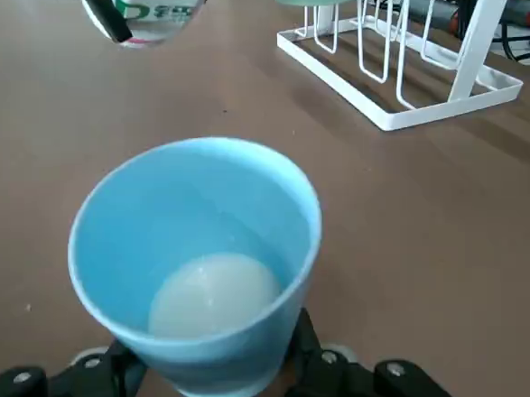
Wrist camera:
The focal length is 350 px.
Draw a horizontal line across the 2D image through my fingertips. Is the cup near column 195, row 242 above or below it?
Above.
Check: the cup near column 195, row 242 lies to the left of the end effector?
Yes.
